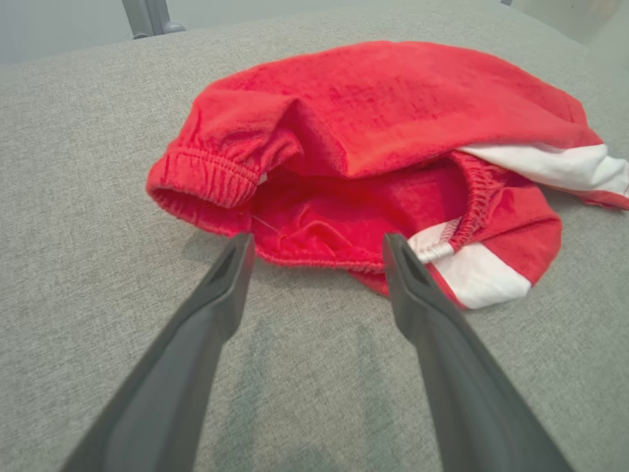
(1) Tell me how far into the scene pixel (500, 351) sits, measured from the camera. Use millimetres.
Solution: 167mm
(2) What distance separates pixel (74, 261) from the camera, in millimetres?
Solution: 158mm
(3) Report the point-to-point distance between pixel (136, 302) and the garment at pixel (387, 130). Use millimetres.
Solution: 149mm
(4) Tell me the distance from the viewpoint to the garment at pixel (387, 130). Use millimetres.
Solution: 162mm
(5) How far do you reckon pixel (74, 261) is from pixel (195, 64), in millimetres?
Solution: 196mm
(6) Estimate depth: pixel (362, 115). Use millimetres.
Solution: 161mm
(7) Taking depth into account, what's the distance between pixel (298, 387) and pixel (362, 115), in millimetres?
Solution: 133mm
